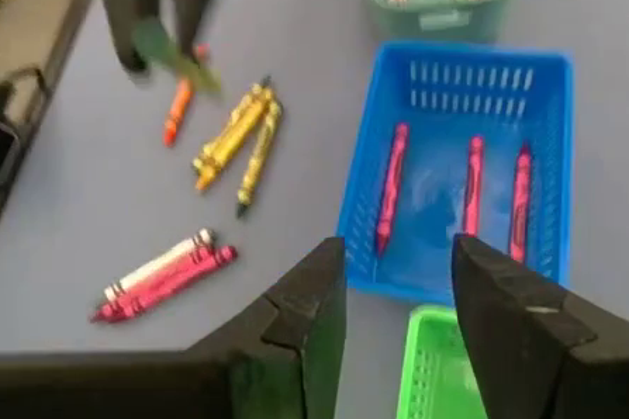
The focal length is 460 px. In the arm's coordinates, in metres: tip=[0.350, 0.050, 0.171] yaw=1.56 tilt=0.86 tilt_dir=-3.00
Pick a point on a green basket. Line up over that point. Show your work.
Green basket: pixel (442, 414)
Going straight down, the gripper lands at: (418, 340)
Gap right in the image ≈ 0.008 m
Gap up in the image ≈ -0.029 m
Image right, in the arm's axes = (cos(yaw), sin(yaw)) = (cos(1.56), sin(1.56)) = (0.011, 1.000)
Image up, in the arm's axes = (-sin(yaw), cos(yaw)) = (-1.000, 0.011)
Move = gap right × image right + gap up × image up = 0.008 × (0.011, 1.000) + (-0.029) × (-1.000, 0.011) = (0.029, 0.008) m
Target = tip + move = (0.350, 0.050) + (0.029, 0.008) = (0.379, 0.058) m
Distance to move = √(0.029² + 0.008²) = 0.030 m
Lined up already (within 0.02 m)? 0.030 ≥ 0.02, so no
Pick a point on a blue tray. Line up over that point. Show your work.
Blue tray: pixel (463, 90)
Going straight down, the gripper lands at: (418, 340)
Gap right in the image ≈ 0.038 m
Gap up in the image ≈ 0.156 m
Image right, in the arm's axes = (cos(yaw), sin(yaw)) = (cos(1.56), sin(1.56)) = (0.011, 1.000)
Image up, in the arm's axes = (-sin(yaw), cos(yaw)) = (-1.000, 0.011)
Move = gap right × image right + gap up × image up = 0.038 × (0.011, 1.000) + 0.156 × (-1.000, 0.011) = (-0.156, 0.040) m
Target = tip + move = (0.350, 0.050) + (-0.156, 0.040) = (0.194, 0.090) m
Distance to move = √((-0.156)² + 0.040²) = 0.161 m
Lined up already (within 0.02 m)? 0.161 ≥ 0.02, so no
